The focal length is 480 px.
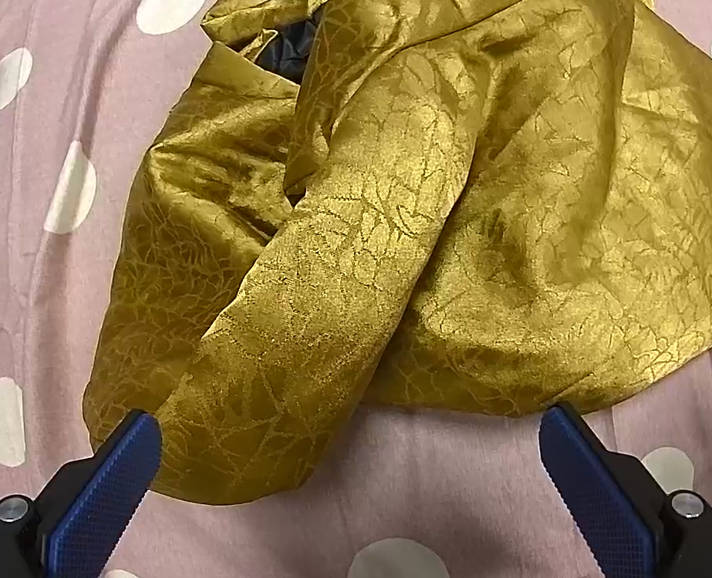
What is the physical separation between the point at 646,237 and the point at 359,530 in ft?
0.717

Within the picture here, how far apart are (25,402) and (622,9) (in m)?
0.463

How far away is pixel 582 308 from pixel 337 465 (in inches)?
6.11

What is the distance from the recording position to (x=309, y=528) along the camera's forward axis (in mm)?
250

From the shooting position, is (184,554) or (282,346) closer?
(282,346)

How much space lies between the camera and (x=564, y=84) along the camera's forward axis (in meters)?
0.189

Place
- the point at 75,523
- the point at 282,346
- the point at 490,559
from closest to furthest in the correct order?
the point at 75,523
the point at 282,346
the point at 490,559

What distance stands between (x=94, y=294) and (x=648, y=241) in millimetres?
333

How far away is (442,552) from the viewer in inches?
9.46

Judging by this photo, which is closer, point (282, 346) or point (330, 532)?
point (282, 346)

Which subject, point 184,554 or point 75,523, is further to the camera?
point 184,554

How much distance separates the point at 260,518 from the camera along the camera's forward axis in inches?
9.99

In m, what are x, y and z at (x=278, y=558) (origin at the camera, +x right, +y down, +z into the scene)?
(-0.046, 0.164, 0.249)

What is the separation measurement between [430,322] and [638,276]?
0.100 metres

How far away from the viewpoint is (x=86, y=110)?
0.992 feet

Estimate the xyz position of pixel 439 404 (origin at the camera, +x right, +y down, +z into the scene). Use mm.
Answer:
(39, 54, 212)

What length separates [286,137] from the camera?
0.817 feet

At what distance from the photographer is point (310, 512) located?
251 millimetres

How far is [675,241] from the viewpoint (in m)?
0.189

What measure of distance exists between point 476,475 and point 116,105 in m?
0.357

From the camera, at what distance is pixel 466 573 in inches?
9.35

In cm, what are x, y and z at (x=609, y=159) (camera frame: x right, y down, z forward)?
(12.1, -6.1, 19.5)

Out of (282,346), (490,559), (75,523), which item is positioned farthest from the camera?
(490,559)
